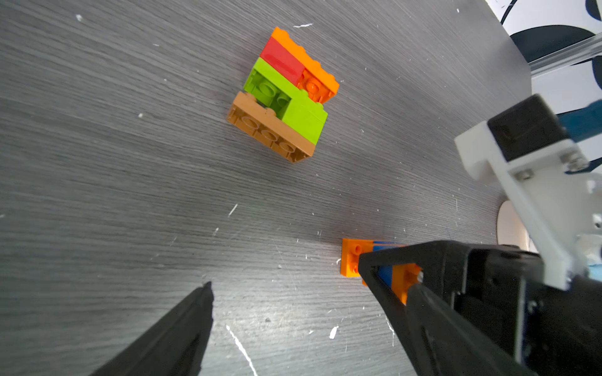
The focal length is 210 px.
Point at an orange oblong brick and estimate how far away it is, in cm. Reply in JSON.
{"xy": [254, 119], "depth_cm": 14.0}
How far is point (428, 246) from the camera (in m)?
0.11
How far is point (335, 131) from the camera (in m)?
0.21
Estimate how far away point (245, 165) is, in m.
0.16
